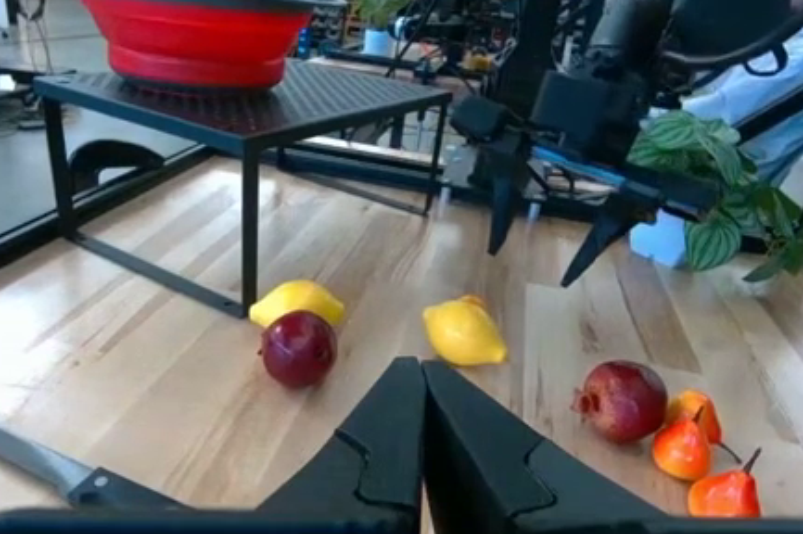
depth reading for the fruit near (620, 401)	35.5 cm
the yellow lemon near (462, 332) depth estimate	41.3 cm
width across the yellow lemon near (462, 332)	4.5 cm
